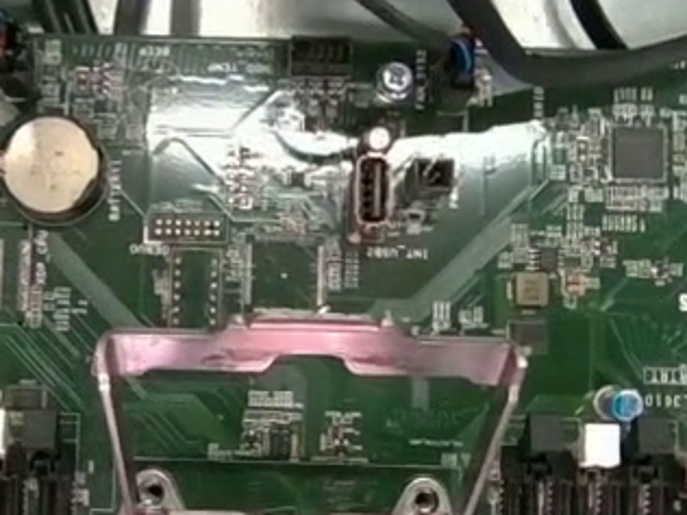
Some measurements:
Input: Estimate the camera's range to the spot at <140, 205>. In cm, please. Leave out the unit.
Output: 18.0
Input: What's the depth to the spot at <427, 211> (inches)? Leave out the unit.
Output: 7.3
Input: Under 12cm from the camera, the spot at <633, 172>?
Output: no
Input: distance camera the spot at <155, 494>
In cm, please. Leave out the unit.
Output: 16.9
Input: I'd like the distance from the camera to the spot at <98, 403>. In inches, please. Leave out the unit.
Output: 6.7
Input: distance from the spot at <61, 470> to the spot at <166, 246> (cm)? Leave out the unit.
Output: 5.1
